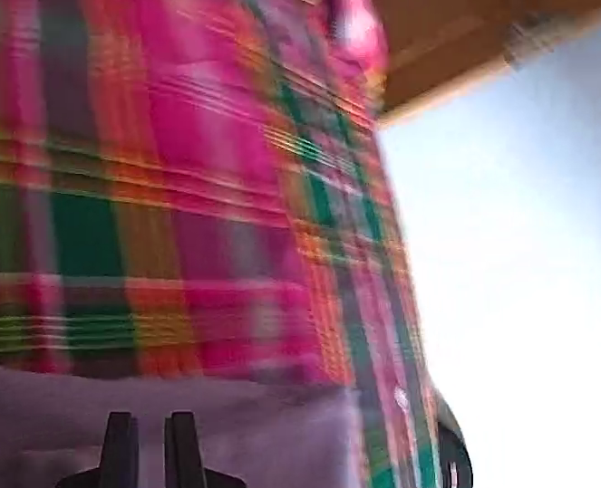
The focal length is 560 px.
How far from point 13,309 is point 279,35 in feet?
1.058

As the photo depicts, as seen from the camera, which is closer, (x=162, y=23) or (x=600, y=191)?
(x=162, y=23)

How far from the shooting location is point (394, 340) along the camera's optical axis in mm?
401

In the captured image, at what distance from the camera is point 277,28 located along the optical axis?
42.0 cm

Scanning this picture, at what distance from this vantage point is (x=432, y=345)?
4.967 ft

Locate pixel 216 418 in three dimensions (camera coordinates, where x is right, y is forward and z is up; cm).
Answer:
(-3.0, 19.9, -6.5)

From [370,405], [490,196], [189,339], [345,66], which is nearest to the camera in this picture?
[189,339]

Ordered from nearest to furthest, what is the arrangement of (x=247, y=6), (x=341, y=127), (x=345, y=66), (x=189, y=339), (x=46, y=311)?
(x=46, y=311), (x=189, y=339), (x=247, y=6), (x=341, y=127), (x=345, y=66)

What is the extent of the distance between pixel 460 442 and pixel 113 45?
1.360 meters

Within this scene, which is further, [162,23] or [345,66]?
[345,66]

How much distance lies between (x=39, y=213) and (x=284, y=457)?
139 mm

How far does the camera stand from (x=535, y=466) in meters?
1.286

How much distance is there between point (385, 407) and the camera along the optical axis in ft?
1.179

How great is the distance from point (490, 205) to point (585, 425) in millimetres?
623

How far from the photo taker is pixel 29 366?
0.166 metres

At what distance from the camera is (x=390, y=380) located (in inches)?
14.73

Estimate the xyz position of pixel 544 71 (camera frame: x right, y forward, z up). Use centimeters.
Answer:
(70.1, 139.9, 47.2)

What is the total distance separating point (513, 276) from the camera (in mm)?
1409

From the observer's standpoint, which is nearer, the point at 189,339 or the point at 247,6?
the point at 189,339

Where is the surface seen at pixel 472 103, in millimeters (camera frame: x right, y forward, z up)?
(512, 1527, 400)

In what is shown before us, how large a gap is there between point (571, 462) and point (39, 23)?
1.458m

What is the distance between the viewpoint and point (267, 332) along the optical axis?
27.8cm

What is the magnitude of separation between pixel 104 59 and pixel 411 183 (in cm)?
145.0
